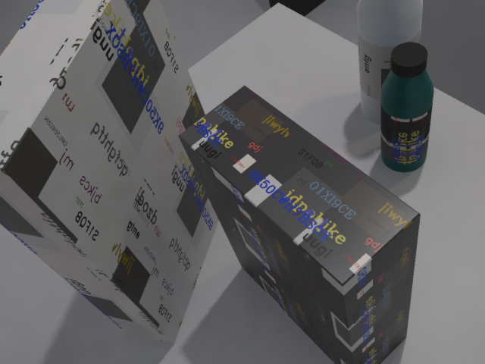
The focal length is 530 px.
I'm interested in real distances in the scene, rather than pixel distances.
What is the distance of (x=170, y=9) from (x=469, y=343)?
2091mm

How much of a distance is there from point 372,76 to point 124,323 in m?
0.342

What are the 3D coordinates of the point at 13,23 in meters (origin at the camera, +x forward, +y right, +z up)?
(2.474, -1.064, 0.733)

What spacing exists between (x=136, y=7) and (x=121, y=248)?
6.79 inches

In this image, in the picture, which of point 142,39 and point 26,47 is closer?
point 26,47

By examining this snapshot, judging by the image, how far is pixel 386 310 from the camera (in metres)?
0.365

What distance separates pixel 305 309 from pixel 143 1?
10.09 inches

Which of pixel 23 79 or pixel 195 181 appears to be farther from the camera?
pixel 195 181

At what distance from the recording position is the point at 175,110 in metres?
0.446

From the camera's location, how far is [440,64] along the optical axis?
1.104 metres

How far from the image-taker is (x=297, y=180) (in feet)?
1.059

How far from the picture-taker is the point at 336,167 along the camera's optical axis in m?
0.322

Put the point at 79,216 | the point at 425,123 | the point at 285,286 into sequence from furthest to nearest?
1. the point at 425,123
2. the point at 285,286
3. the point at 79,216

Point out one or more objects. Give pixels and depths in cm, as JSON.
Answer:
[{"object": "box", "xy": [308, 227], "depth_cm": 30.3}]

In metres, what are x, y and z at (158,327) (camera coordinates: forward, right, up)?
(0.466, -0.074, -0.127)

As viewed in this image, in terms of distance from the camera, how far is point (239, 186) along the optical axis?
329mm

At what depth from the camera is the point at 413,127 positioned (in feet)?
1.633

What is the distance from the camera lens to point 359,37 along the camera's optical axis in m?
0.522
